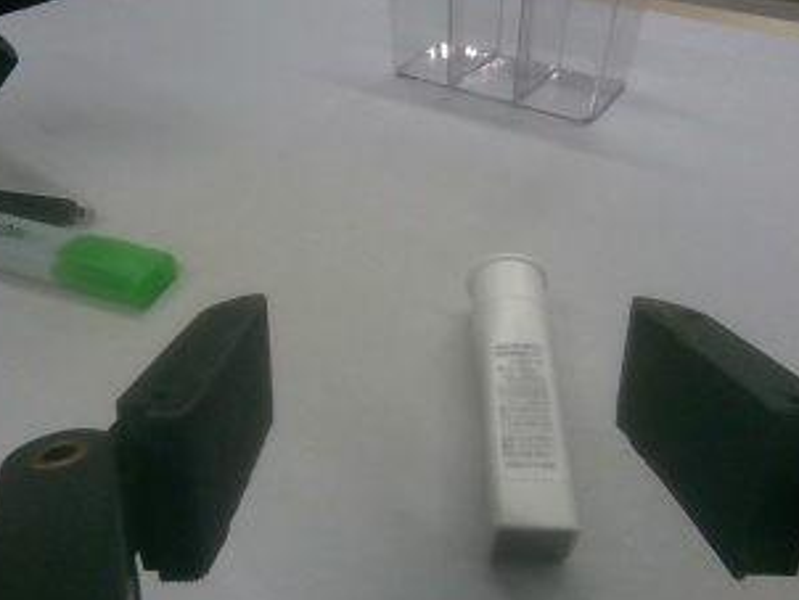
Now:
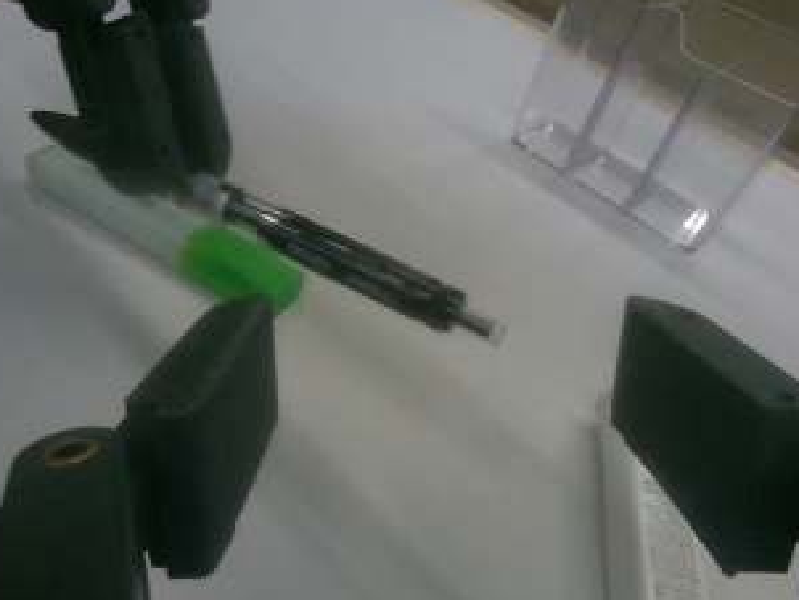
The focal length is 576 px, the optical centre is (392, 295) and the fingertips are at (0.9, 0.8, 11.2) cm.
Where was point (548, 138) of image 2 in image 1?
[434, 61]
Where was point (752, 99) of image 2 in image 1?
out of view
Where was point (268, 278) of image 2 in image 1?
[134, 268]
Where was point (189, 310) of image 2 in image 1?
[71, 317]
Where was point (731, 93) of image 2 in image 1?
out of view
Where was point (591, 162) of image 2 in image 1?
[479, 69]
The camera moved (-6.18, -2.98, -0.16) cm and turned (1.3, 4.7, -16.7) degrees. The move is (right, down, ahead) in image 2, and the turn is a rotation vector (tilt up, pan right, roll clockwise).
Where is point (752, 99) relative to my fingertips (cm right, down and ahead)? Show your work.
In image 1: out of view, so can't triangulate
Depth ≈ 25.8 cm
Right of the camera ≈ 16.3 cm
Down from the camera ≈ -8.9 cm
Offset = (right, down, depth) - fingertips = (16.3, -8.9, 25.8) - (0.9, 0.8, 11.2) = (15.4, -9.7, 14.6) cm
Would closing now pinch that exact spot? no
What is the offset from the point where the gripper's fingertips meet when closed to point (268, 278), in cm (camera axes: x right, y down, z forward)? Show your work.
In image 1: (134, 268)
Lens distortion: small
With the camera's turn undone = (134, 268) rotated by (-1.3, -4.7, 16.7) degrees = (94, 197)
Disparity in x = 94 - 268 = -174 px
Pixels from centre = 94 - 392 = -298 px
Depth = (focal length * move right - pixels from centre * move ahead) / disparity = (576 * (-6.18) - (-298) * (-0.16)) / (-174) = (-3559.68 - 47.68) / (-174) = -3607.36 / (-174) = 20.7 cm
Right of the camera = (x - centre x) * depth / focal length = (268 - 392) * 20.7 / 576 = -4.5 cm
Down from the camera = (y - centre y) * depth / focal length = (278 - 295) * 20.7 / 576 = -0.6 cm
Offset = (right, down, depth) - fingertips = (-4.5, -0.6, 20.7) - (0.9, 0.8, 11.2) = (-5.4, -1.4, 9.5) cm
Would closing now pinch that exact spot? no
